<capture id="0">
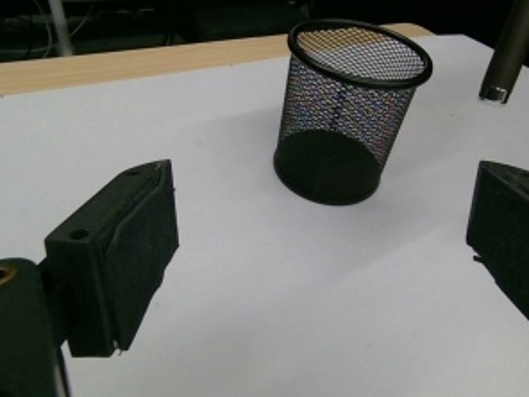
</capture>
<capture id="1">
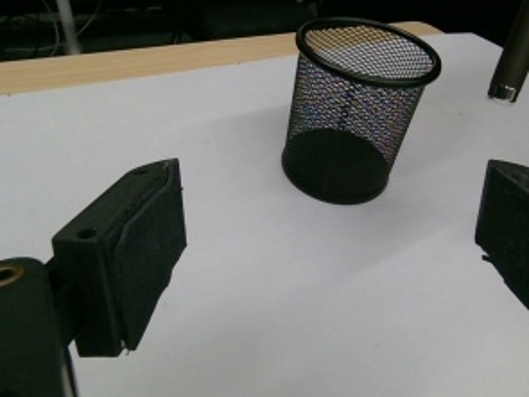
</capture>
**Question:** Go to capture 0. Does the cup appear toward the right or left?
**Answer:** right

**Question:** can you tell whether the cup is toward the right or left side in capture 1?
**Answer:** right

